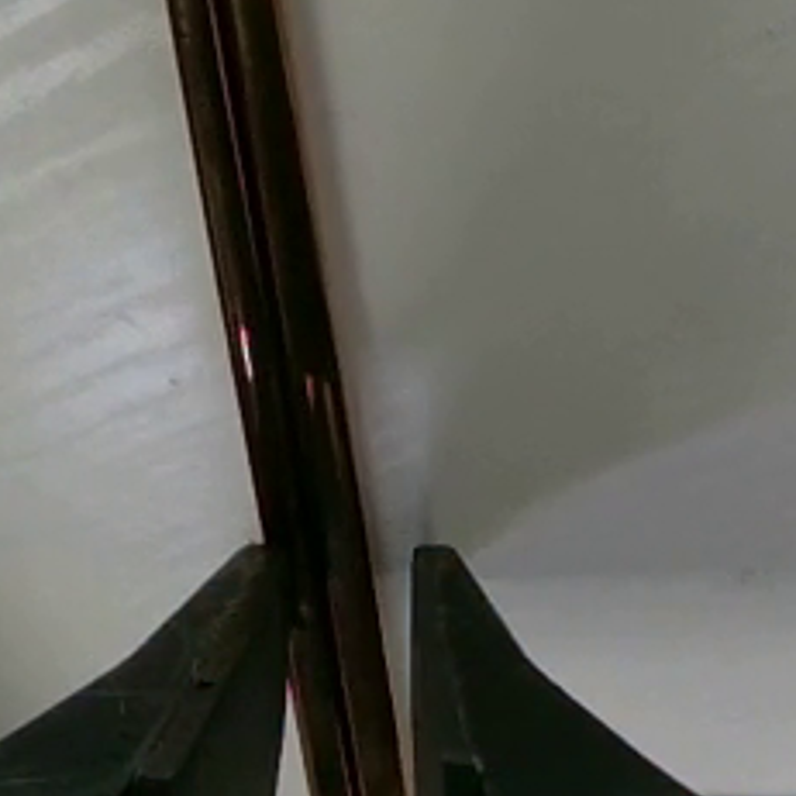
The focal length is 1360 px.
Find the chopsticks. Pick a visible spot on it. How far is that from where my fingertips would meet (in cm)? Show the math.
Where the fingertips would meet: at (346, 574), depth ≈ 14.9 cm
Chopsticks: at (249, 205), depth ≈ 12.4 cm
Ahead = object depth - fingertip depth = 12.4 - 14.9 = -2.5 cm
Right of the fingertips ≈ -0.8 cm
Down from the fingertips ≈ -3.7 cm
Total distance = √(ahead² + right² + down²) = √((-2.5)² + (-0.8)² + (-3.7)²) = 4.5 cm
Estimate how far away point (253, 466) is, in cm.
14.2
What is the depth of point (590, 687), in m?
0.165
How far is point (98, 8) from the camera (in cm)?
11.5
